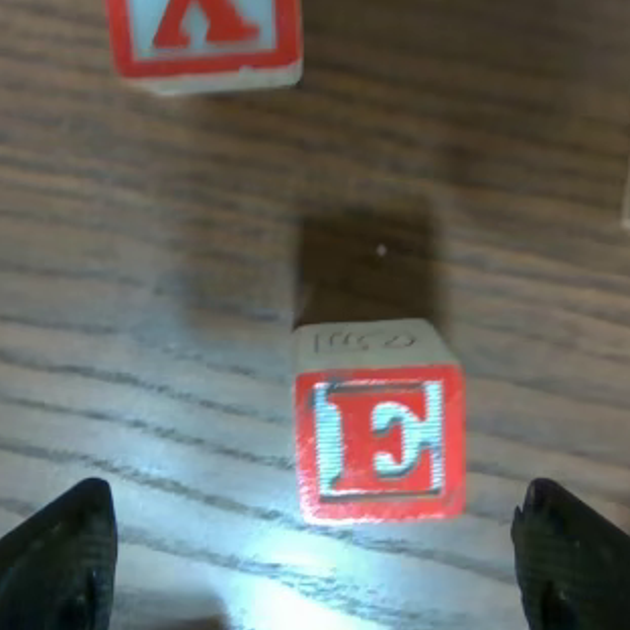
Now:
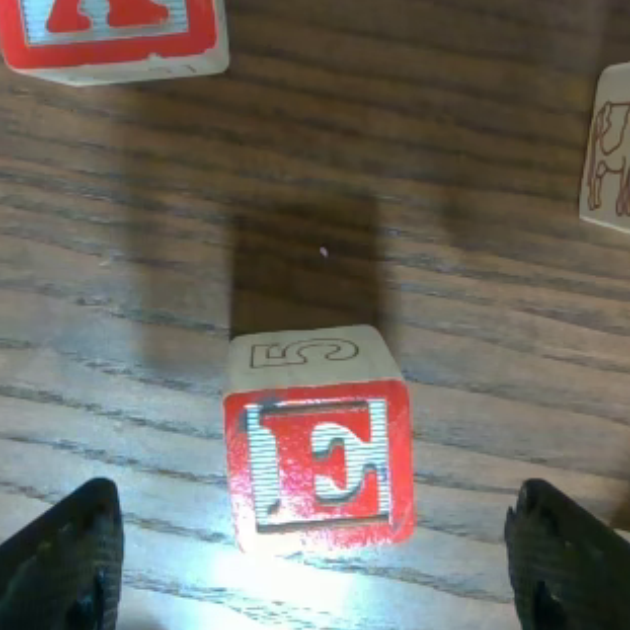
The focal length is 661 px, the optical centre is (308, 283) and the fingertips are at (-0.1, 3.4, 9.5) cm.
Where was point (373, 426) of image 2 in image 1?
[430, 406]
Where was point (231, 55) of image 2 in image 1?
[304, 70]
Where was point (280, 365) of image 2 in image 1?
[343, 351]
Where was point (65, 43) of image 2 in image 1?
[168, 57]
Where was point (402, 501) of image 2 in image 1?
[454, 478]
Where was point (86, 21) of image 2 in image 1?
[186, 37]
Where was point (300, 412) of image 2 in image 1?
[364, 391]
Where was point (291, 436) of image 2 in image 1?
[354, 413]
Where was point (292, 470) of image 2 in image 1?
[354, 446]
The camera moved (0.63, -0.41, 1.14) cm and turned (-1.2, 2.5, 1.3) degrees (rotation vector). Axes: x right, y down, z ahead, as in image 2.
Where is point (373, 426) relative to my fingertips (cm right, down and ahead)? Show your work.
In image 1: (430, 406)
Lens distortion: small
With the camera's turn undone = (430, 406) rotated by (1.2, -2.5, -1.3) degrees = (403, 388)
Shift in y = 388 − 426 = -38 px
Pixels from centre = 388 − 283 = 105 px
Depth = (focal length × move down − pixels from centre × move ahead) / shift = (661 × (-0.41) − 105 × 1.14) / (-38) = (-271.01 − 119.7) / (-38) = -390.71 / (-38) = 10.3 cm
Right of the camera = (x − centre x) × depth / focal length = (373 − 308) × 10.3 / 661 = 1.0 cm
Down from the camera = (y − centre y) × depth / focal length = (426 − 283) × 10.3 / 661 = 2.2 cm
Offset = (right, down, depth) − fingertips = (1.0, 2.2, 10.3) − (-0.1, 3.4, 9.5) = (1.1, -1.2, 0.8) cm
Between the fingers? maybe
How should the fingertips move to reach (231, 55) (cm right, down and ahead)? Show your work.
In image 1: (304, 70)
Lens distortion: small
With the camera's turn undone = (304, 70) rotated by (1.2, -2.5, -1.3) degrees = (270, 55)
Shift in x = 270 − 231 = 39 px
Pixels from centre = 270 − 308 = -38 px
Depth = (focal length × move right − pixels from centre × move ahead) / shift = (661 × 0.63 − (-38) × 1.14) / 39 = (416.43 − (-43.32)) / 39 = 459.75 / 39 = 11.8 cm
Right of the camera = (x − centre x) × depth / focal length = (231 − 308) × 11.8 / 661 = -1.4 cm
Down from the camera = (y − centre y) × depth / focal length = (55 − 283) × 11.8 / 661 = -4.1 cm
Offset = (right, down, depth) − fingertips = (-1.4, -4.1, 11.8) − (-0.1, 3.4, 9.5) = (-1.3, -7.5, 2.3) cm
Between the fingers? no
